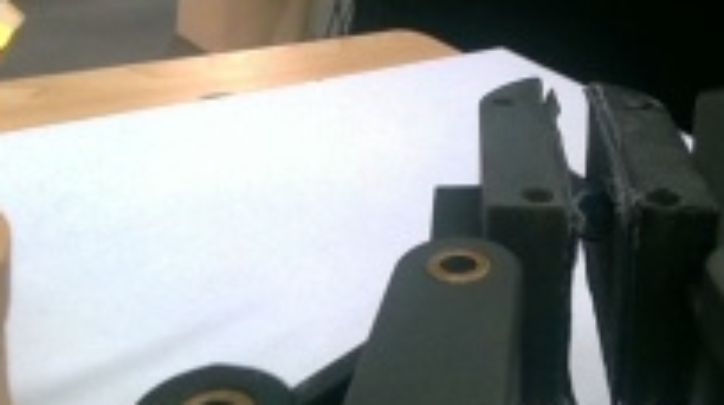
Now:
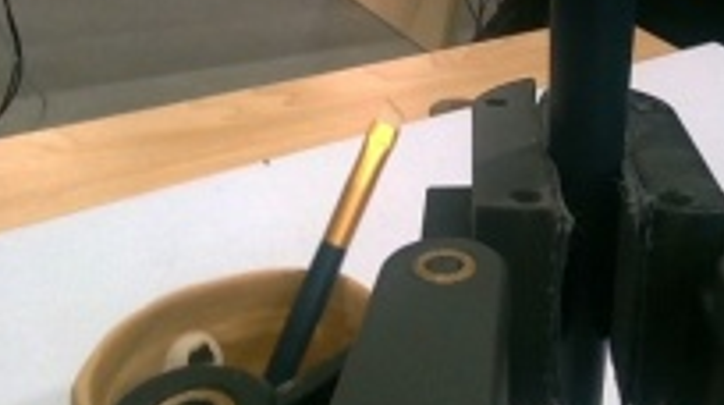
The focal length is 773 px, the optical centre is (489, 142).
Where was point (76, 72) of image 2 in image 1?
out of view
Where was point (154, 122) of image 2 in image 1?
out of view
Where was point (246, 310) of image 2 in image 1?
out of view
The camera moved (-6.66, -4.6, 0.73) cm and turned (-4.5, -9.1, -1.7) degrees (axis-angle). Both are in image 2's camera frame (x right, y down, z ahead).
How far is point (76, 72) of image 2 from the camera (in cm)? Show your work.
In image 1: out of view, so can't triangulate
Depth ≈ 172.4 cm
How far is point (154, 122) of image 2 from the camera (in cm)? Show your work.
In image 1: out of view, so can't triangulate
Depth ≈ 42.2 cm
